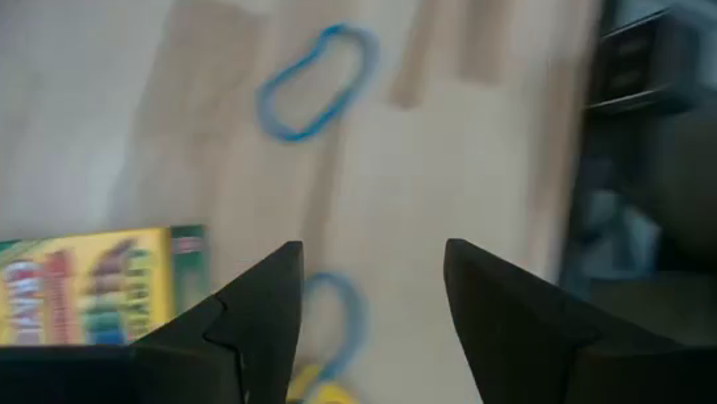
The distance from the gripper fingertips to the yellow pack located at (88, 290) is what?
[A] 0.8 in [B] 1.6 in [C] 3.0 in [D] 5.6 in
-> [D] 5.6 in
